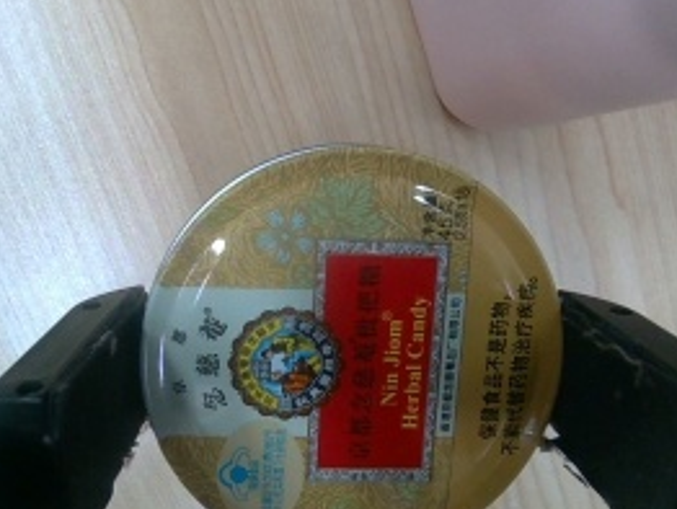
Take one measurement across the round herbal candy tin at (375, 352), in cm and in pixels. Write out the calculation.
Physical size ≈ 6.2 cm
Edges: (143, 352), (559, 352)
Size in the image = 559 - 143 = 416 px
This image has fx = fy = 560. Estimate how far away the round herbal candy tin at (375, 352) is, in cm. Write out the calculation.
Depth = focal length · physical size / size in the image = 560 · 6.2 / 416 = 8.3 cm
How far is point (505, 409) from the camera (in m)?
0.085
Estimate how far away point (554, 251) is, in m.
0.199
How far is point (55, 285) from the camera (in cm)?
18.1
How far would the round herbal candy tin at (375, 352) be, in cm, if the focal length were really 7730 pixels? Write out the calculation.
Depth = focal length · physical size / size in the image = 7730 · 6.2 / 416 = 115.2 cm
